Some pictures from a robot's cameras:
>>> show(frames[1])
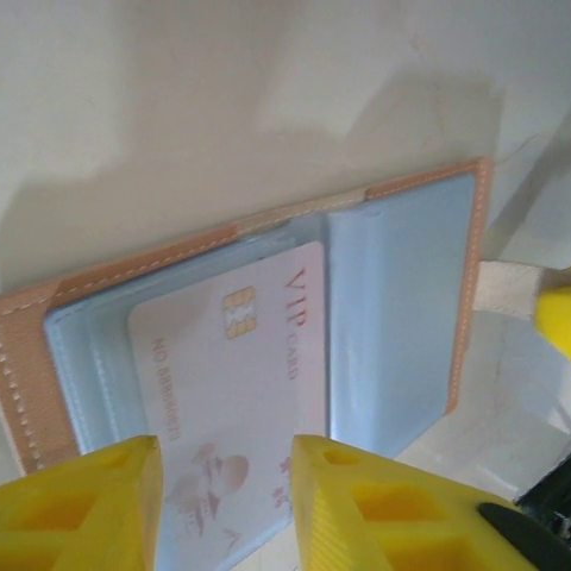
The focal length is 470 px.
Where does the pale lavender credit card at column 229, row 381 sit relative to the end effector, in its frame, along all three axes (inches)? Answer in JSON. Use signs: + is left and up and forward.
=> {"left_in": 0.0, "up_in": 0.1, "forward_in": 0.9}
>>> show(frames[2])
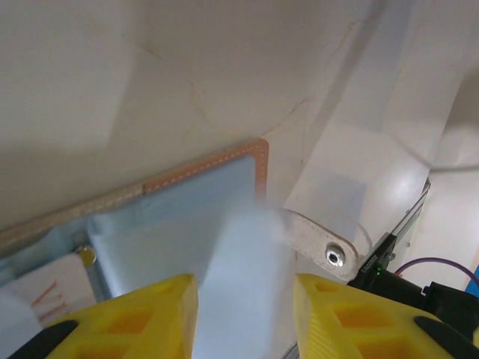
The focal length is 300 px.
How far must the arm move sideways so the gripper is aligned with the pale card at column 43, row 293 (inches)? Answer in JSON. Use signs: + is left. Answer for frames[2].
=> {"left_in": 2.0}
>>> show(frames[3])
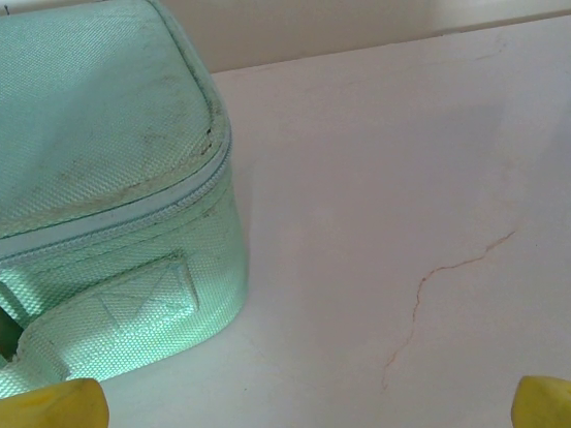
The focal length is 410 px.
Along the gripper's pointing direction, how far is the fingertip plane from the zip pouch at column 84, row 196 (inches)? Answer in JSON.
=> {"estimate_in": 1.7}
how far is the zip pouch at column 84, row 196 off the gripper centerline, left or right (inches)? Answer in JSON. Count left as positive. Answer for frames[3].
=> {"left_in": 2.6}
